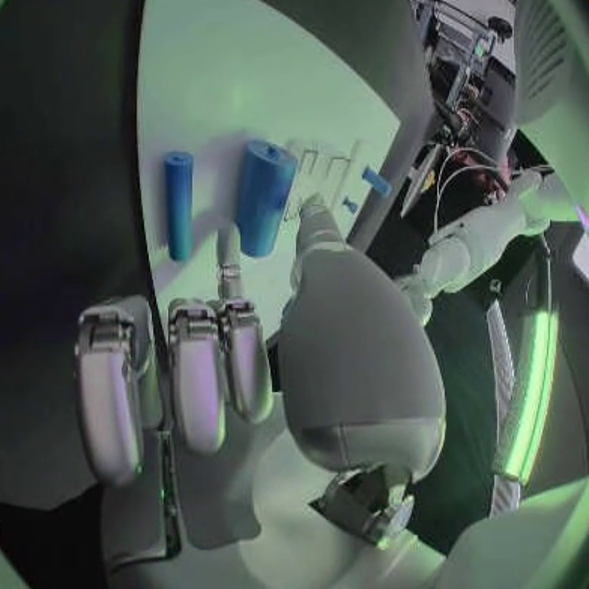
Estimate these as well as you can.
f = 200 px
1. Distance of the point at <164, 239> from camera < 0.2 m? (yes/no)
yes
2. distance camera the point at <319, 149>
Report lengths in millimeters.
146 mm
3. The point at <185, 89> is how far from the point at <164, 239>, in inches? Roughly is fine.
3 in
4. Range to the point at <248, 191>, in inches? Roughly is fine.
5 in
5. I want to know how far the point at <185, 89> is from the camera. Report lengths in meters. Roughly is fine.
0.06 m
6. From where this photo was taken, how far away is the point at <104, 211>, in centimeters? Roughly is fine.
7 cm
